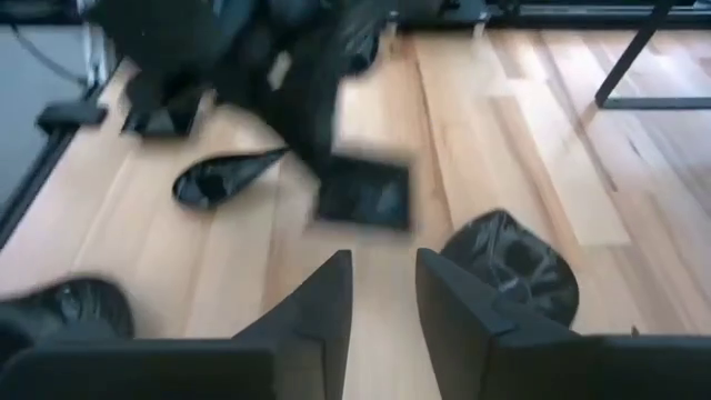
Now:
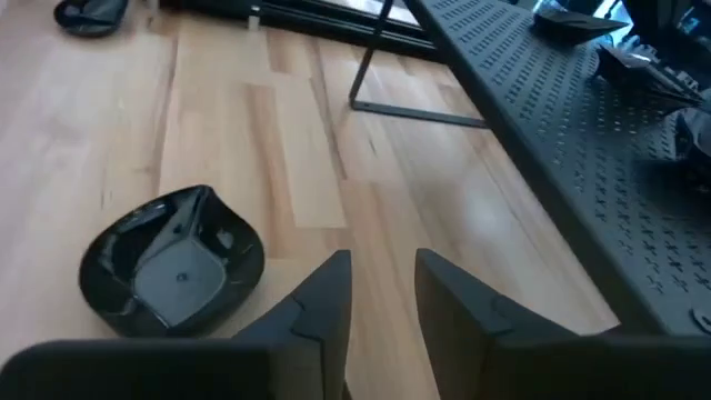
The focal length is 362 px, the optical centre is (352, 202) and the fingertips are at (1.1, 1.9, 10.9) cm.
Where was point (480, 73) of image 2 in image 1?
out of view
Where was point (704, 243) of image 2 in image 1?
out of view
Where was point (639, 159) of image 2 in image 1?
out of view
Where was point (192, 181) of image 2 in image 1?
[478, 205]
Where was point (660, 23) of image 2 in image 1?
out of view
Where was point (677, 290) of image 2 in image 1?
out of view
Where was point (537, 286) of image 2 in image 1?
out of view
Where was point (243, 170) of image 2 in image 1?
[514, 188]
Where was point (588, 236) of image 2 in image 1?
out of view
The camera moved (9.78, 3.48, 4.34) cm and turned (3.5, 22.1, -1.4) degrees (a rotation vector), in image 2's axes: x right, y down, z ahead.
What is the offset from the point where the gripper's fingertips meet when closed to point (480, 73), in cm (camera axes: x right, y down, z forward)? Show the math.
In image 1: out of view, so can't triangulate
Estimated depth: about 21.0 cm
Right of the camera = (x - centre x) * depth / focal length = (480 - 352) * 21.0 / 362 = 7.4 cm
Down from the camera = (y - centre y) * depth / focal length = (73 - 202) * 21.0 / 362 = -7.5 cm
Offset = (right, down, depth) - fingertips = (7.4, -7.5, 21.0) - (1.1, 1.9, 10.9) = (6.3, -9.4, 10.1) cm
Between the fingers? no
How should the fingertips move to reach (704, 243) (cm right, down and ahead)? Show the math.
In image 1: out of view, so can't triangulate
Estimated depth: about 16.6 cm
Right of the camera: about 16.4 cm
Down from the camera: about 1.9 cm
Offset = (right, down, depth) - fingertips = (16.4, 1.9, 16.6) - (1.1, 1.9, 10.9) = (15.3, 0.0, 5.7) cm
Between the fingers? no
